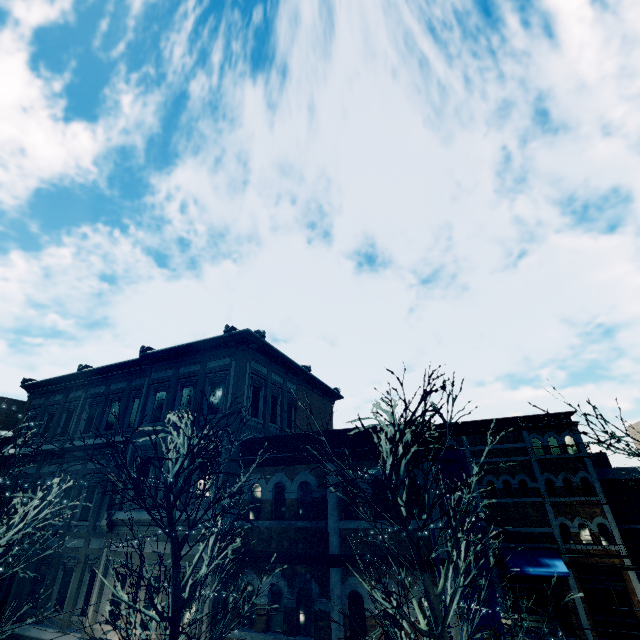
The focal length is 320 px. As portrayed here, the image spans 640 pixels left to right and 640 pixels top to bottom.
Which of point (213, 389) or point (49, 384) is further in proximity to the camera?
point (49, 384)

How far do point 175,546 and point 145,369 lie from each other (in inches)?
432

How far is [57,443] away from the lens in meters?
16.8

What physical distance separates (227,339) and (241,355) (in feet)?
3.03

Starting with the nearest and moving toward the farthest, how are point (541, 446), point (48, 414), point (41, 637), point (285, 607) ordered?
point (285, 607)
point (41, 637)
point (48, 414)
point (541, 446)

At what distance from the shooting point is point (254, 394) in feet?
46.9

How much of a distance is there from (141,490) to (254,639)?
660 centimetres

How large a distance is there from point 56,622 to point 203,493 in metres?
11.6

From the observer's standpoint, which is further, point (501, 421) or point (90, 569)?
point (501, 421)

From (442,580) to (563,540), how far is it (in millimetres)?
20658

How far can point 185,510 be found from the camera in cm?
652

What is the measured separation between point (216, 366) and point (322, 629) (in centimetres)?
955

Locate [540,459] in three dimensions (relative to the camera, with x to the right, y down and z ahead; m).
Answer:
(14.22, 9.00, 20.64)

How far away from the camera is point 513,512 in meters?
21.1

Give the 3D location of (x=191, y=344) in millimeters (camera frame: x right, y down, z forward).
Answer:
(-5823, 1110, 14500)

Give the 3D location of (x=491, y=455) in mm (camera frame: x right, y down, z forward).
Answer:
(12276, 9699, 22906)

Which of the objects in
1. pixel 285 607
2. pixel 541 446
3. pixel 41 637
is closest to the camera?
pixel 285 607

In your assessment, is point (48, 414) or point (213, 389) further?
point (48, 414)

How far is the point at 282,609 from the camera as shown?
9.63 m

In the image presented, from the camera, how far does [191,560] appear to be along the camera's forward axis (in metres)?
10.8

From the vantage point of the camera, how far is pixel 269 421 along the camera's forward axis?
48.9 feet

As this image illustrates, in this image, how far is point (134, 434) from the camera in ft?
46.7

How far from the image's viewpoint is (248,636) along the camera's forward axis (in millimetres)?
9453
